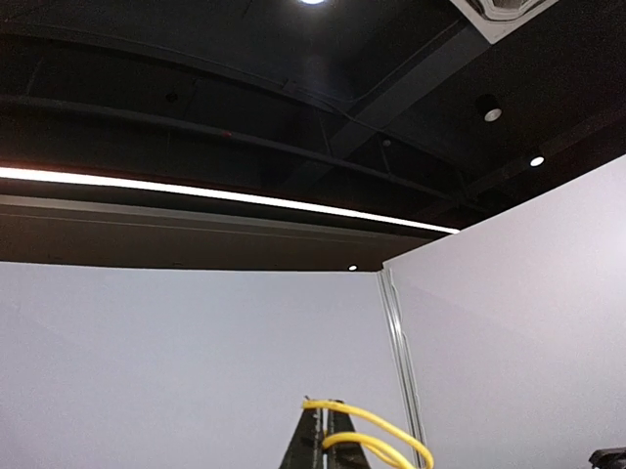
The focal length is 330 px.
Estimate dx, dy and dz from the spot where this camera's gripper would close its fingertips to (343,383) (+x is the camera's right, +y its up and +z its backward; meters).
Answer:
(0.060, -0.327, -0.751)

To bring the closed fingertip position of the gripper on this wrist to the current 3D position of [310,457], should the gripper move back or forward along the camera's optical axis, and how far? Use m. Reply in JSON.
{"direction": "back", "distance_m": 0.030}

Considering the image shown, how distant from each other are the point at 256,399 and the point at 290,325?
20.7 cm

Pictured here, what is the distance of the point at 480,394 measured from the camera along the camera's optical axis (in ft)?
2.55

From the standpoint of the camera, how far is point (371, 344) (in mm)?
953

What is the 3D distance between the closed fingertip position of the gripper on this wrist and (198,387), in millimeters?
634

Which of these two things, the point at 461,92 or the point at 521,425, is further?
the point at 461,92

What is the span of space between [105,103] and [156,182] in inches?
36.57

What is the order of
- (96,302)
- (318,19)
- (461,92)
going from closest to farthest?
(96,302)
(318,19)
(461,92)

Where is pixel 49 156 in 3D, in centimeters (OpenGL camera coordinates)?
(-229.7, 73.9, -205.9)

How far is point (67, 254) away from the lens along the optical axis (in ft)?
9.09

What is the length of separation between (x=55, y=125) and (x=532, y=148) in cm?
490.2

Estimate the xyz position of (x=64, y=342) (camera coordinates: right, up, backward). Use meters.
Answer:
(-0.491, -0.187, -0.477)

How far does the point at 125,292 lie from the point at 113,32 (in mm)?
1902

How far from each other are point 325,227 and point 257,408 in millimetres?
2832

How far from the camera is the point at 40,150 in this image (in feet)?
6.61

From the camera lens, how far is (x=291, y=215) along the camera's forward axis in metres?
3.31

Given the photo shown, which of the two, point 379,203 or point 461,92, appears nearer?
point 461,92

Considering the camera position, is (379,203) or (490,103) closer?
(490,103)

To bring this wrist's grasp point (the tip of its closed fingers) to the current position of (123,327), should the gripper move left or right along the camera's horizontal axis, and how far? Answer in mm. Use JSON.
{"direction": "left", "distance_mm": 399}

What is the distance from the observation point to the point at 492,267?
2.607ft

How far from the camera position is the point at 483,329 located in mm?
797

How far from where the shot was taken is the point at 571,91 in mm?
2253

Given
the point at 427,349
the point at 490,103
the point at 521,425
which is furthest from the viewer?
the point at 490,103

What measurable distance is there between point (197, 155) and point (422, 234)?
2.85m

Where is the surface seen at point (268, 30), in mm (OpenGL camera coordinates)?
(-345, 1392, -1820)

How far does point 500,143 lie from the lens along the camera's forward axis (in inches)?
121.53
